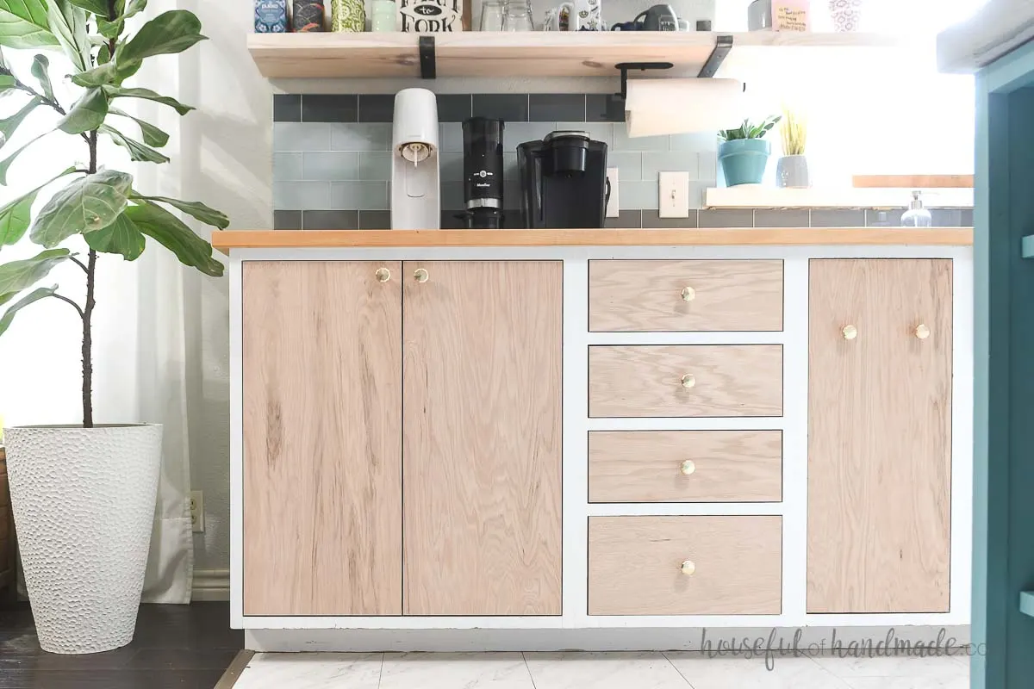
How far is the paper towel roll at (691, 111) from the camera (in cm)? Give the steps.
Opposite edges: (625, 107), (743, 107)
Actual span ≈ 32.2 cm
Apparent span = 743 - 625 = 118 px
Focal length ≈ 790 px
Depth = focal length × actual span / apparent span = 790 × 32.2 / 118 = 215.6 cm
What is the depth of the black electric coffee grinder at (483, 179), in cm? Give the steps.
Opposite edges: (483, 116), (483, 228)
Actual span ≈ 29.0 cm
Apparent span = 228 - 116 = 112 px
Depth = focal length × actual span / apparent span = 790 × 29.0 / 112 = 204.6 cm
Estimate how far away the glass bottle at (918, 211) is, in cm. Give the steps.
Opposite edges: (916, 190), (916, 227)
Actual span ≈ 10.1 cm
Apparent span = 227 - 190 = 37 px
Depth = focal length × actual span / apparent span = 790 × 10.1 / 37 = 215.6 cm
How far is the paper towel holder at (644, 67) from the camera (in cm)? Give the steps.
Opposite edges: (621, 97), (672, 63)
Actual span ≈ 17.0 cm
Apparent span = √((672 - 621)² + (97 - 63)²) = 61 px
Depth = focal length × actual span / apparent span = 790 × 17.0 / 61 = 220.2 cm
